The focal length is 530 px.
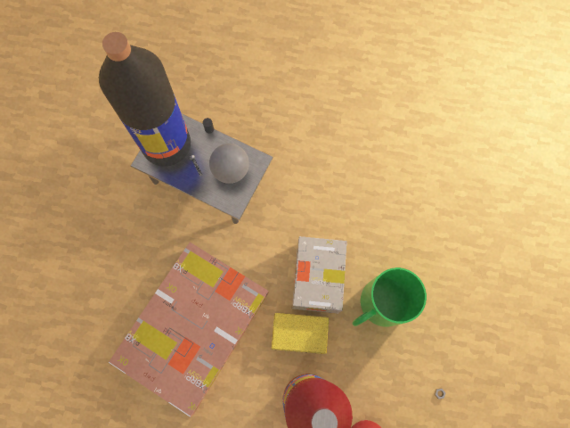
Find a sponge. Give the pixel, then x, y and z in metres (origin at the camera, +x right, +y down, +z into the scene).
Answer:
(300, 333), at (0.027, 0.206, 0.913)

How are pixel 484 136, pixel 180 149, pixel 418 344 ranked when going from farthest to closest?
pixel 484 136, pixel 418 344, pixel 180 149

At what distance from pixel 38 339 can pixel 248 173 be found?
47.2 cm

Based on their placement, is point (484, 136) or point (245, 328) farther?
point (484, 136)

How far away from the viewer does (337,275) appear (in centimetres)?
90.9

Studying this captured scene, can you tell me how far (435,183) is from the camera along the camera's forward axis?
1.025 metres

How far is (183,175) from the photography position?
0.920 meters

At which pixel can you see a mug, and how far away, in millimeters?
[392,298], 963 millimeters

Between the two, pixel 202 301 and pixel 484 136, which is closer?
pixel 202 301

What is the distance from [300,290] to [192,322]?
195 mm

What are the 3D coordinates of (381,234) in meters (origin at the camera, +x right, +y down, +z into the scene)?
(0.182, 0.039, 0.997)

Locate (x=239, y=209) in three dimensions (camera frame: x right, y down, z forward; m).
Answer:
(-0.078, -0.008, 0.907)

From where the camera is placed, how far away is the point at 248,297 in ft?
3.046

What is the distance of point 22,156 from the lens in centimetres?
102.1

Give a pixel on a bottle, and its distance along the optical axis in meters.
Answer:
(315, 404), 0.654 meters

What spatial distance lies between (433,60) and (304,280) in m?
0.543

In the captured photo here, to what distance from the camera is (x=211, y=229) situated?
3.256ft

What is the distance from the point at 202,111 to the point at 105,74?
15.00 inches

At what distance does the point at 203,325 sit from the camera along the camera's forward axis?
0.914 meters

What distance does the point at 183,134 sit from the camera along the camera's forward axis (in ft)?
2.859
